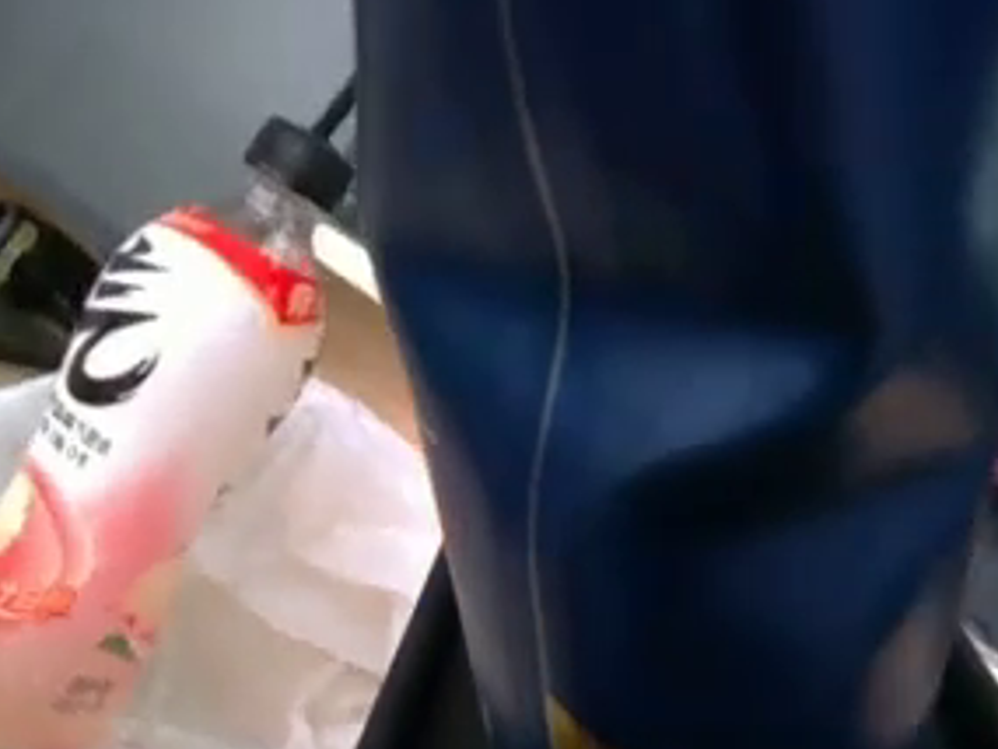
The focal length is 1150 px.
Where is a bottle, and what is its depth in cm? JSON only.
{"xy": [204, 316], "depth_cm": 33.3}
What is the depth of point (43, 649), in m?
0.35
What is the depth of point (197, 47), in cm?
66.0
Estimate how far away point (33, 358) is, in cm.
73.3
